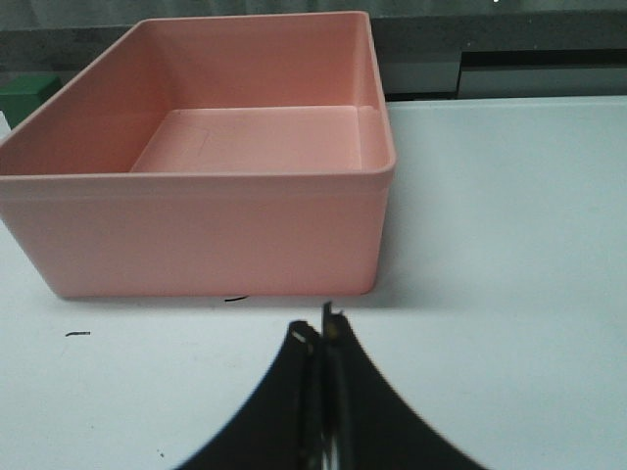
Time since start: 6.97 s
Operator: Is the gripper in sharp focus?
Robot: No, the dark gripper at the bottom looks blurry.
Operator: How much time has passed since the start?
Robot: 6.97 s
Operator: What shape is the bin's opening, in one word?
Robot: Rectangular
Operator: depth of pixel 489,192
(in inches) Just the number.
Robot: 16
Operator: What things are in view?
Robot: A pink bin on a pale surface, a dark gripper, and part of a green object in the background.
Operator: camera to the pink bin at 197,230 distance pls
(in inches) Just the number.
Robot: 11
